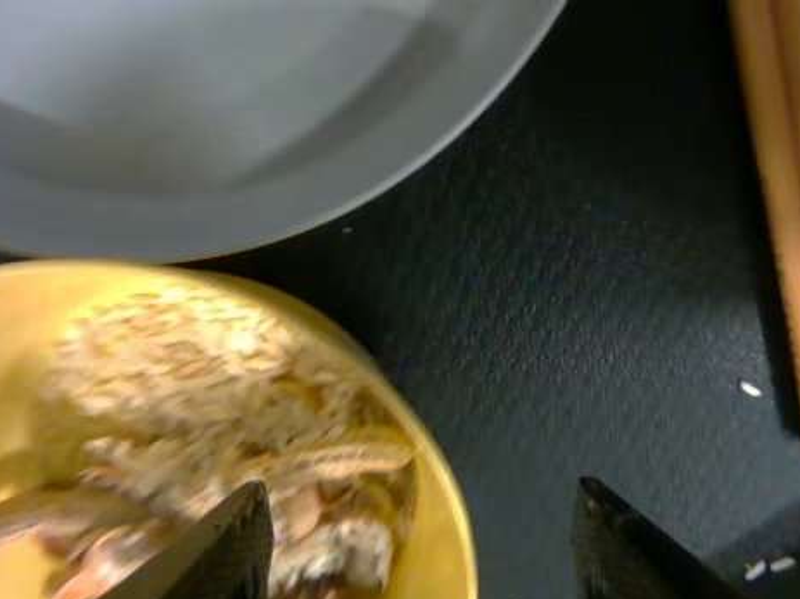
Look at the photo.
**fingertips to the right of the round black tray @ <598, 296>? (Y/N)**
N.

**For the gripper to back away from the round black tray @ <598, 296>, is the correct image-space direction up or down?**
Down.

